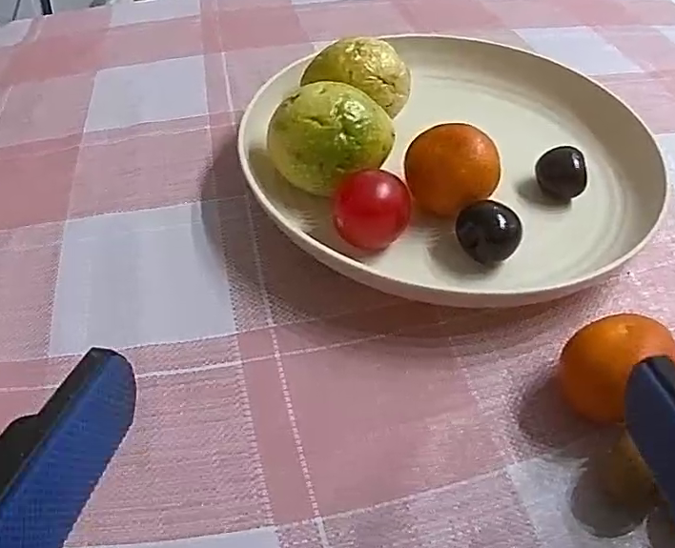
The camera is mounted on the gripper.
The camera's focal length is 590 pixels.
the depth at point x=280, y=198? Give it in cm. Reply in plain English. Point x=280, y=198 lies at roughly 24.7 centimeters from the camera.
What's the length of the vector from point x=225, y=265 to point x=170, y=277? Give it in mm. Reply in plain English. The vector from point x=225, y=265 to point x=170, y=277 has a length of 23 millimeters.
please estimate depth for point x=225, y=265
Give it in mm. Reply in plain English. The estimated depth of point x=225, y=265 from the camera is 235 millimeters.
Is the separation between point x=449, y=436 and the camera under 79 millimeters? no
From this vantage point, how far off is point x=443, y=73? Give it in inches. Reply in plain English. Point x=443, y=73 sits 12.7 inches from the camera.
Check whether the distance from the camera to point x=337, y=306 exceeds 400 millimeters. no
